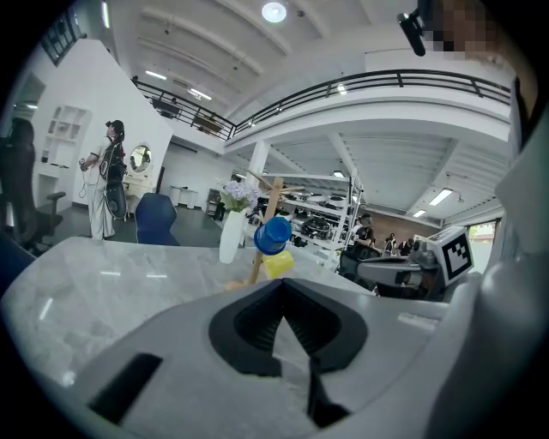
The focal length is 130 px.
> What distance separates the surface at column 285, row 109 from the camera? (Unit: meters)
2.573 meters
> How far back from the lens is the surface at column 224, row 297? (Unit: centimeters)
7.3 centimeters
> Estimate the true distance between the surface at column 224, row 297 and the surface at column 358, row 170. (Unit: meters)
4.003 meters
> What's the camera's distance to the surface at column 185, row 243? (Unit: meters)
1.925 meters
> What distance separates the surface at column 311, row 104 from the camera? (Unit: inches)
66.0 inches
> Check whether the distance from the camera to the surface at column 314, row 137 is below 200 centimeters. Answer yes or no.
no
